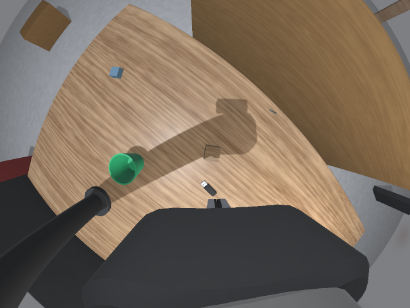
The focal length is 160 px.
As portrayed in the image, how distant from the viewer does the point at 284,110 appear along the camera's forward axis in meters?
0.980

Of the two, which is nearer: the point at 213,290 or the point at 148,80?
the point at 213,290

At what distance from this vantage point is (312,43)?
38.6cm

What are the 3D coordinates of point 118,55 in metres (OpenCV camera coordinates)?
(-0.241, -0.275, 0.359)

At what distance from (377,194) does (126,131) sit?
2.672 m

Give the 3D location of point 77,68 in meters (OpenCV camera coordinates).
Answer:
(-0.395, -0.264, 0.355)

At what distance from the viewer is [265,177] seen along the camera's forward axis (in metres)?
0.417

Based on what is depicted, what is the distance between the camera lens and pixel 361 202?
131.7cm

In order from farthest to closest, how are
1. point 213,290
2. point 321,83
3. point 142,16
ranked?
1. point 321,83
2. point 142,16
3. point 213,290

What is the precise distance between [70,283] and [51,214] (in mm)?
268

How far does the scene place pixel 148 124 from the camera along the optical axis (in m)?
0.388

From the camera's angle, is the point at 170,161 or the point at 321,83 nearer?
the point at 170,161

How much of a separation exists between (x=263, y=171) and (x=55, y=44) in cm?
223.2

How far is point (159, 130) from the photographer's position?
39.1cm

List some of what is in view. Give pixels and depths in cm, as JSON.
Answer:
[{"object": "cube", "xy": [212, 153], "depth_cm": 36.9}, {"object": "block", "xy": [116, 73], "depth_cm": 34.2}, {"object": "USB stick", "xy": [208, 189], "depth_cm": 40.4}, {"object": "cup", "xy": [126, 168], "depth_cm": 38.0}]

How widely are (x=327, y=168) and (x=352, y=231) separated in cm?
41.6

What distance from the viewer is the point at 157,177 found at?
1.330ft

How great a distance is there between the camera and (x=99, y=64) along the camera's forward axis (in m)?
0.359
